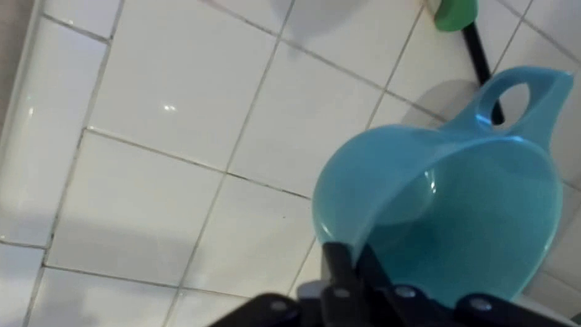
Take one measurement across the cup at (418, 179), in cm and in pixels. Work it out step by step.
True size ≈ 9.9 cm
Edges: (322, 171), (562, 193)
Apparent size = √((562 - 322)² + (193 - 171)²) = 241 px
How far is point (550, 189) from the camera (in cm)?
18.6
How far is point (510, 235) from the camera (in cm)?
20.4
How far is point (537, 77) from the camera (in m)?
0.197
